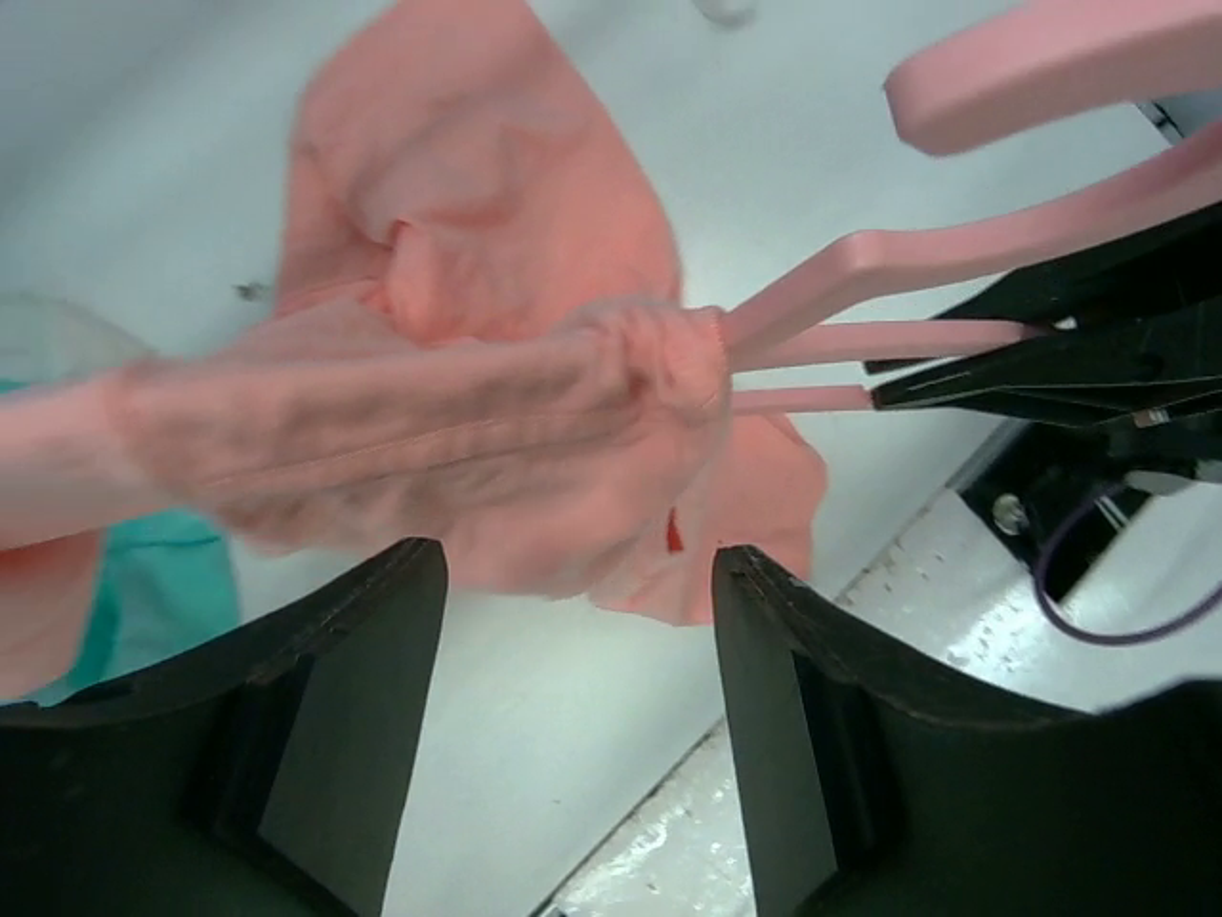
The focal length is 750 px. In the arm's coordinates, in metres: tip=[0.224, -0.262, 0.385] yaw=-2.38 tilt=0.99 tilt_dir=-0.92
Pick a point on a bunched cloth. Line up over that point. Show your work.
Bunched cloth: pixel (461, 409)
Spot straight below the gripper: (560, 553)
Error right in the picture ~ -0.023 m
Error up in the picture ~ 0.028 m
Picture right, in the arm's axes = (cos(yaw), sin(yaw)) = (cos(-2.38), sin(-2.38)) = (-0.724, -0.690)
Picture up, in the arm's axes = (-sin(yaw), cos(yaw)) = (0.690, -0.724)
Move = error right * picture right + error up * picture up = -0.023 * (-0.724, -0.690) + 0.028 * (0.690, -0.724) = (0.036, -0.004) m
Goal = tip + move = (0.224, -0.262) + (0.036, -0.004) = (0.260, -0.266) m
Distance to move = sqrt(0.036**2 + (-0.004)**2) = 0.036 m
Already lined up (within 0.02 m)? 0.036 >= 0.02, so no
